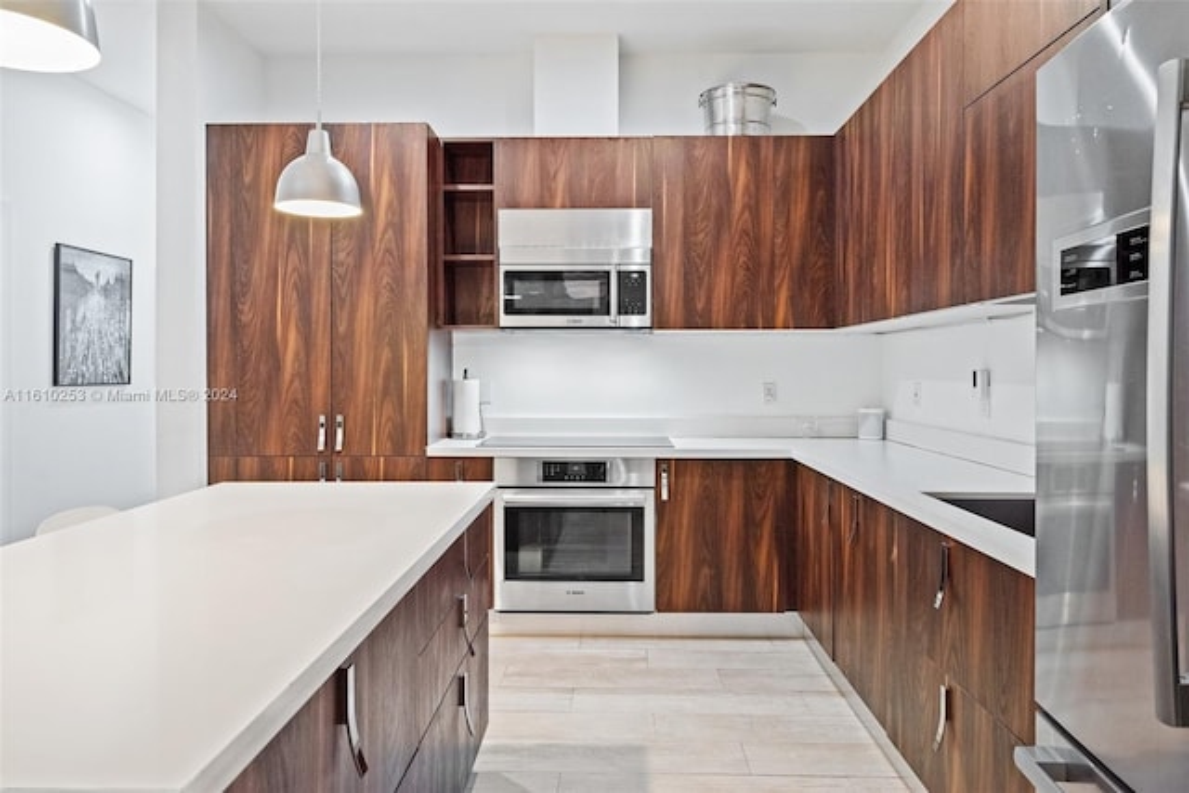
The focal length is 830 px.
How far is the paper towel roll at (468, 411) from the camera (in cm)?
408.2
